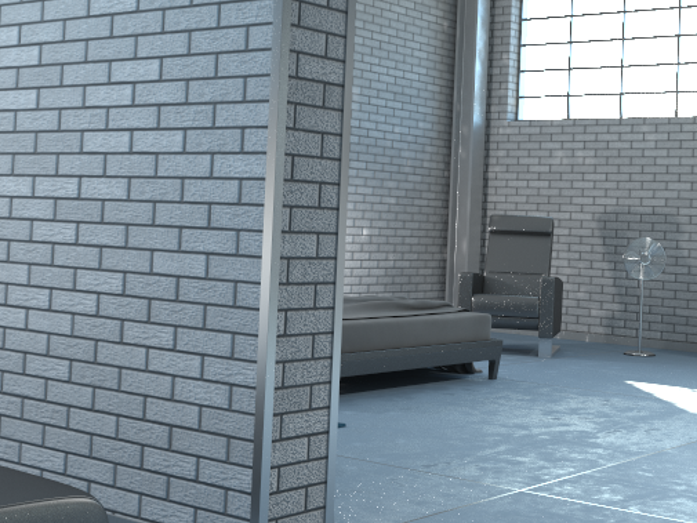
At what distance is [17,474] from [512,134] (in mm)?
8908

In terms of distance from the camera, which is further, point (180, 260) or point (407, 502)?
point (407, 502)

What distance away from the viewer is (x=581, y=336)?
11.0m

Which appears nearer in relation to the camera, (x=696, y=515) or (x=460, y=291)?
(x=696, y=515)

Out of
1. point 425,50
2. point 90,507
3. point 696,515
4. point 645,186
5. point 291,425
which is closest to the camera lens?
point 90,507

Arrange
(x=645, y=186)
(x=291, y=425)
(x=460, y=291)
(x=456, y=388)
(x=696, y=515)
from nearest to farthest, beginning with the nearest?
(x=291, y=425)
(x=696, y=515)
(x=456, y=388)
(x=460, y=291)
(x=645, y=186)

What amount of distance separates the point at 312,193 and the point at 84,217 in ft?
2.71

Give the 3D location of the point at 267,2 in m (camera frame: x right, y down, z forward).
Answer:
(-0.23, -0.72, 3.39)

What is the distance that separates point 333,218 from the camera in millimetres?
3559

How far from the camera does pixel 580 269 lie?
10981 mm

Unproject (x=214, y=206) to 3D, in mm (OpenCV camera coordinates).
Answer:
(-379, -158, 3513)

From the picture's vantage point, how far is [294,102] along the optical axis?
3407 millimetres

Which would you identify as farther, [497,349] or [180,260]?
[497,349]

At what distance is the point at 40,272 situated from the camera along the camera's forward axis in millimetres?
4029

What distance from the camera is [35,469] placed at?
4.03 meters

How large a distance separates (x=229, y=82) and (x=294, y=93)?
0.20m

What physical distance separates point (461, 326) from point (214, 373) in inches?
168

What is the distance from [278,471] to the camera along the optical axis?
3439 millimetres

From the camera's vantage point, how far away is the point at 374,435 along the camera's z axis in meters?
5.70

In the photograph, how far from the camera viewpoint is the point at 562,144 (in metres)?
11.1

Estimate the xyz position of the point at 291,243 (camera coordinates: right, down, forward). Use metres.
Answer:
(-0.16, -0.05, 3.43)

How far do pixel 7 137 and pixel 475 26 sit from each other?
306 inches

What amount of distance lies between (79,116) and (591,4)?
8.08 metres
